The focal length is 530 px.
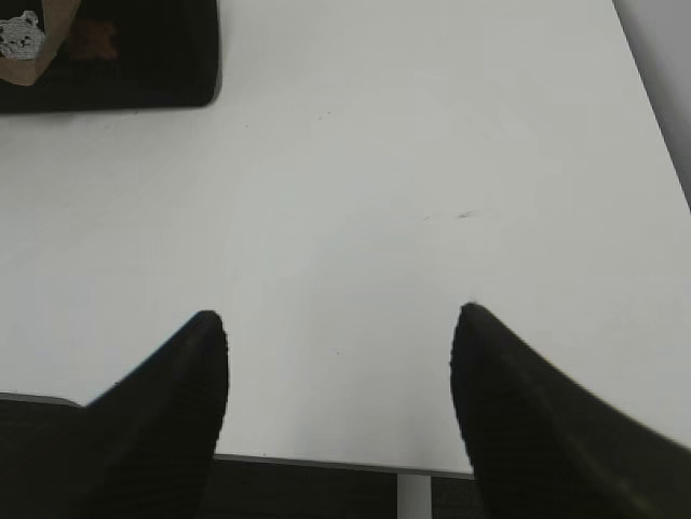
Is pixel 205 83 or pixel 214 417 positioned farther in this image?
pixel 205 83

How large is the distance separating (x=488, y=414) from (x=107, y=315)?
0.31m

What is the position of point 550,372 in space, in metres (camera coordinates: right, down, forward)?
(0.034, 0.023, 0.091)

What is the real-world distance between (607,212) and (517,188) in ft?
0.22

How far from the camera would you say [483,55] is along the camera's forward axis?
0.49m

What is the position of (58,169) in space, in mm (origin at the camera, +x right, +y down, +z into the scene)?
(-221, -54, 408)

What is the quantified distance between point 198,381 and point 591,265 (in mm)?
345

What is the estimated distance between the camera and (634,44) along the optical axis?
527mm

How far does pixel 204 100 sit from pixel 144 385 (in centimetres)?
39.7

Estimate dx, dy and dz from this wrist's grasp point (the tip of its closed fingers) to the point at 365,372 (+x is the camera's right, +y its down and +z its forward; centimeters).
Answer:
(1.2, 5.7, 21.0)

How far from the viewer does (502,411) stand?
0.303 feet

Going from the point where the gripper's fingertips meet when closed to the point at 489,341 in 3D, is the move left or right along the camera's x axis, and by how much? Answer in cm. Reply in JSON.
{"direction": "right", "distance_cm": 2.8}

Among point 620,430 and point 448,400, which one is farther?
point 448,400

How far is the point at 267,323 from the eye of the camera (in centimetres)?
34.6

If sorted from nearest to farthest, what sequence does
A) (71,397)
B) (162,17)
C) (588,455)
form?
(588,455)
(71,397)
(162,17)

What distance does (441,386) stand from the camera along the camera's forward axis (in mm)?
328

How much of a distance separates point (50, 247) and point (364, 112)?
0.26 m

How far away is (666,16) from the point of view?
533 millimetres

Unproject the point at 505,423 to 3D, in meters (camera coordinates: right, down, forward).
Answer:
(0.027, 0.031, 0.091)

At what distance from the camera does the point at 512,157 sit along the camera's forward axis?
1.409 ft

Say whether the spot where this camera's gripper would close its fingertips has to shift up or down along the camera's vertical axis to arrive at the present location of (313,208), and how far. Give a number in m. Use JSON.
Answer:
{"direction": "up", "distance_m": 0.049}

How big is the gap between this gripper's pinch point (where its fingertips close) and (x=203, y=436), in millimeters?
35

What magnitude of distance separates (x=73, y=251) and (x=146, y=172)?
0.261 feet

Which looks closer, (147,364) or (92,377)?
(147,364)

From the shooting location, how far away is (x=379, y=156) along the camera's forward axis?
0.43 metres

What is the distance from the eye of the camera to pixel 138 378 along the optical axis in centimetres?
8.7

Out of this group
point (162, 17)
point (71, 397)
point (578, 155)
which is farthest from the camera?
point (578, 155)
